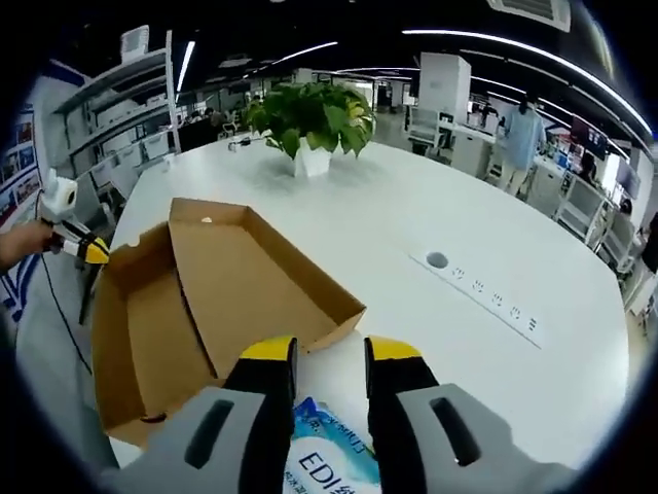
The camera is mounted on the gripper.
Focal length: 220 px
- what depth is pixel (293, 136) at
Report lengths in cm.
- Approximately 45 cm.
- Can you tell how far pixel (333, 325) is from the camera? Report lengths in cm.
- The depth is 24 cm.
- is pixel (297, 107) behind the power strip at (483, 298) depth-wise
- yes
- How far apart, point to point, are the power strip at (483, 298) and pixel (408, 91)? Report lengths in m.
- I'd say 6.03 m.
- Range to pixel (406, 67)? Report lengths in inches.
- It's 155 in away.
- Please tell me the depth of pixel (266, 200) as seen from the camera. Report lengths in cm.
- 51 cm.
